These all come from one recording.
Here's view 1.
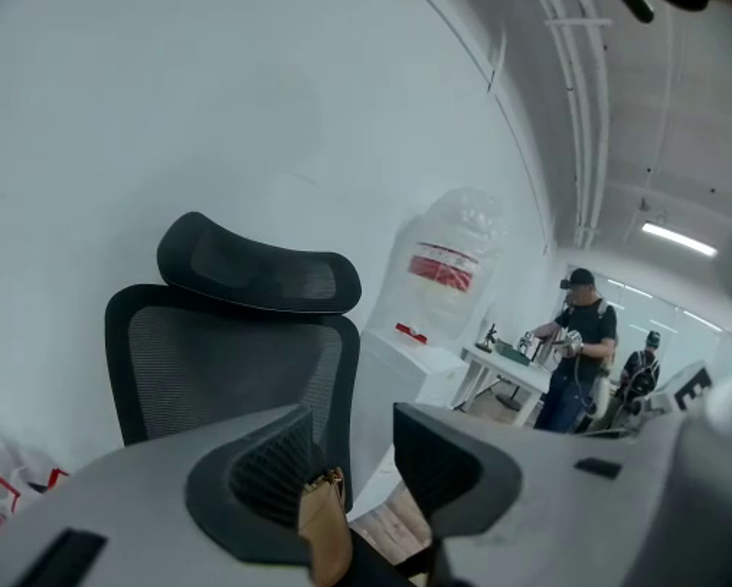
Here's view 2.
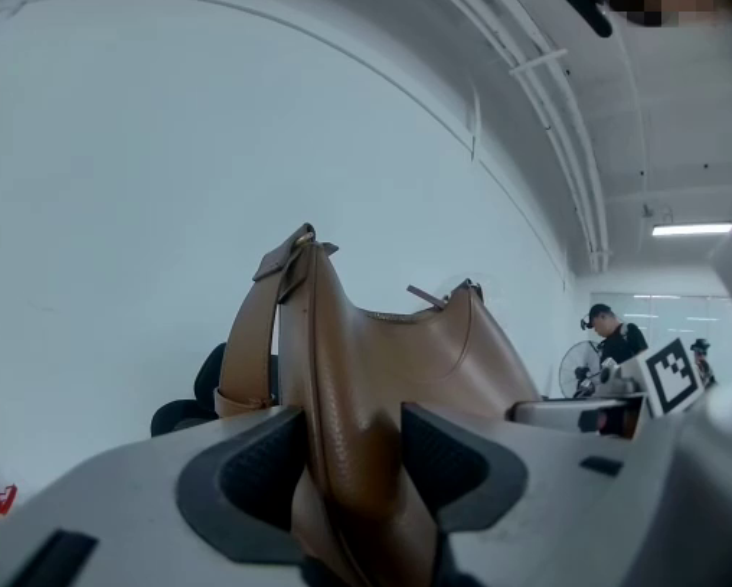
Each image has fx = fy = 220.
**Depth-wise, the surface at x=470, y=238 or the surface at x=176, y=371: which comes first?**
the surface at x=176, y=371

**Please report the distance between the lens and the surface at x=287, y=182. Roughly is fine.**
524 millimetres

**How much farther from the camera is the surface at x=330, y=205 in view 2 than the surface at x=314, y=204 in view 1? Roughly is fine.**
94 millimetres

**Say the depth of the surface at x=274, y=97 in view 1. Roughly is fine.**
352 millimetres

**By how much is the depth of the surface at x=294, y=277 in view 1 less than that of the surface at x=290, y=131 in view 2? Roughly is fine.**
110 millimetres

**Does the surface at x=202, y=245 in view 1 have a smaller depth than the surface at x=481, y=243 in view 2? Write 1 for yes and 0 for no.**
1

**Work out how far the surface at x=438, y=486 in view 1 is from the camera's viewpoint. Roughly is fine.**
62 millimetres

